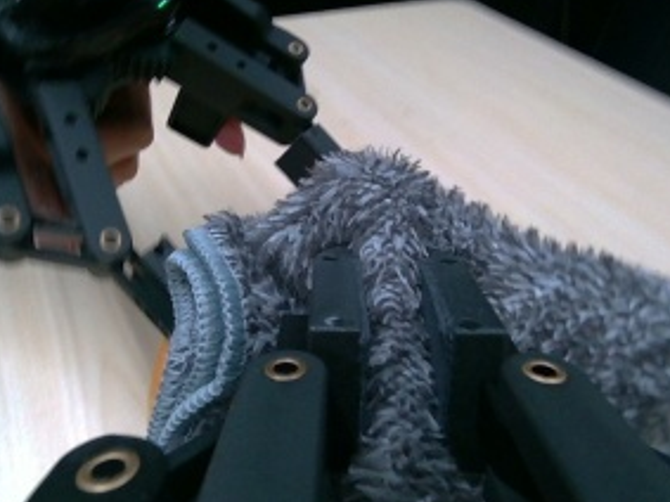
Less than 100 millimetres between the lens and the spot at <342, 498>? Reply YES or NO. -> YES
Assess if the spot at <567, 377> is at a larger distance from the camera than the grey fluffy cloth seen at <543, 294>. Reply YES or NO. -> NO
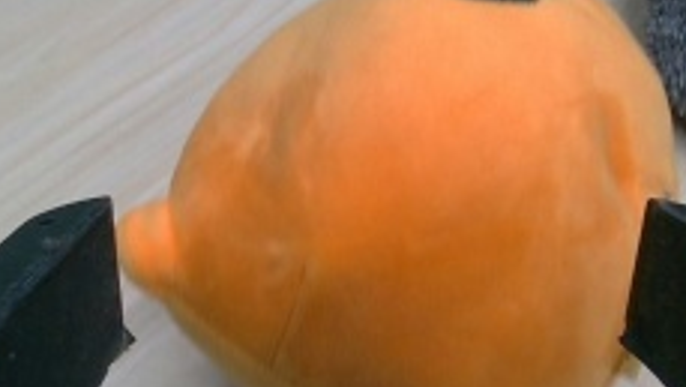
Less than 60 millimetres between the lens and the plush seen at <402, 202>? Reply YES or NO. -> NO
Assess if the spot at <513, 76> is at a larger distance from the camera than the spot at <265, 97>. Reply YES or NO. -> NO
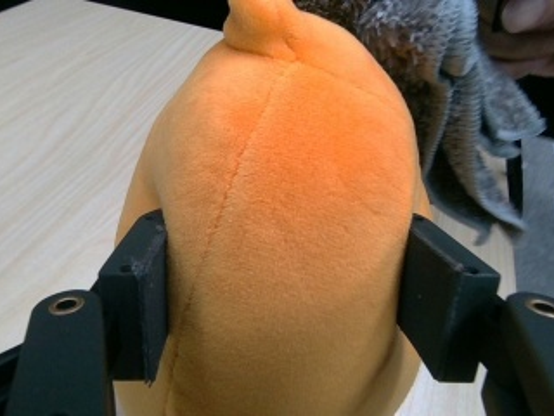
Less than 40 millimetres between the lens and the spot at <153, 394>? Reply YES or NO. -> NO
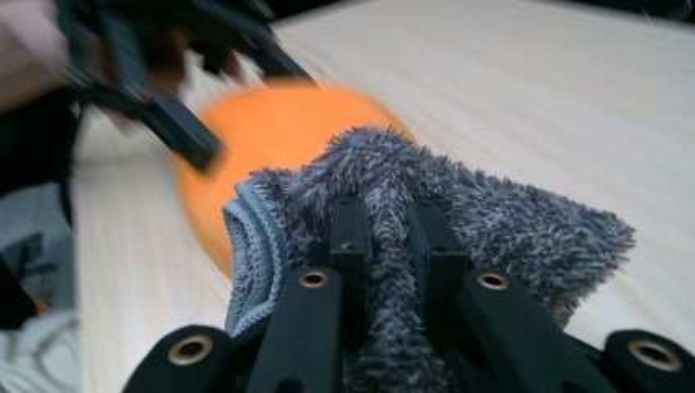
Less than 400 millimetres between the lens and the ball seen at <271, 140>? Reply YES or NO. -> YES
